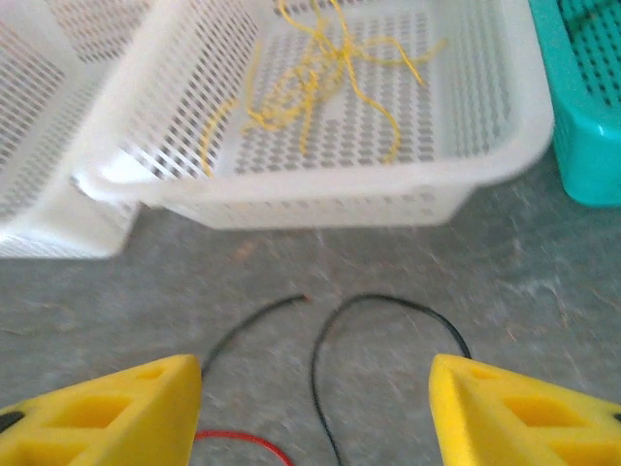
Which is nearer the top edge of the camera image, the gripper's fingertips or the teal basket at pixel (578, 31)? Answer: The teal basket at pixel (578, 31).
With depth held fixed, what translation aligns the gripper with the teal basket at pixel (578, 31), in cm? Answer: 22.9 centimetres right, 8.4 centimetres up.
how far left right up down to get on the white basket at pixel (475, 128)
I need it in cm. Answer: 10.2 centimetres right, 2.6 centimetres up.
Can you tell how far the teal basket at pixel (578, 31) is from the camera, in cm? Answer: 32.6 centimetres.
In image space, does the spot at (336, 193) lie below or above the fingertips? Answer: Above.
